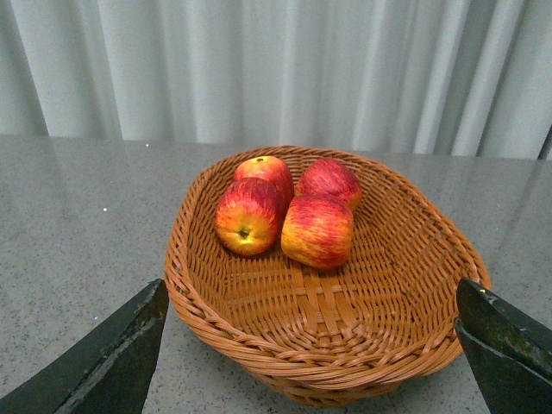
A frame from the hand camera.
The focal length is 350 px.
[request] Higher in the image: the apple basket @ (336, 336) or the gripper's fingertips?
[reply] the gripper's fingertips
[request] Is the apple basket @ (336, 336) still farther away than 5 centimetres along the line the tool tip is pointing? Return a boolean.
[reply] true
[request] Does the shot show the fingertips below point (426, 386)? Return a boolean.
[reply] false
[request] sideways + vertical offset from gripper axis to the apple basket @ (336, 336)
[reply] 3.7 centimetres right and 14.0 centimetres down
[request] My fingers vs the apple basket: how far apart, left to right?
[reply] 3.7 centimetres right
